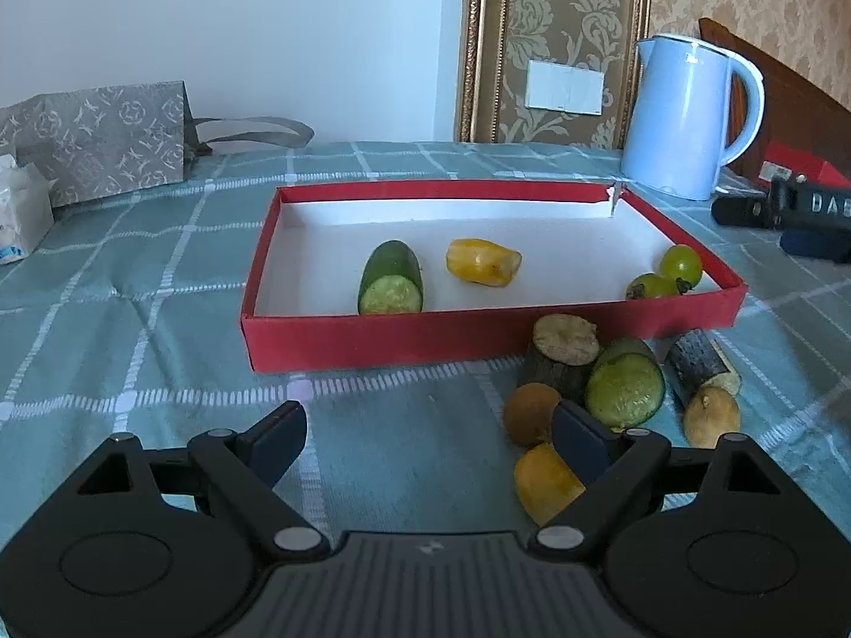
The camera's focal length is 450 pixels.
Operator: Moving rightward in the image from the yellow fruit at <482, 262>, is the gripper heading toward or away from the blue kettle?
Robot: toward
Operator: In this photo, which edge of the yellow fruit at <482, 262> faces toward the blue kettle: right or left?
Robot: right
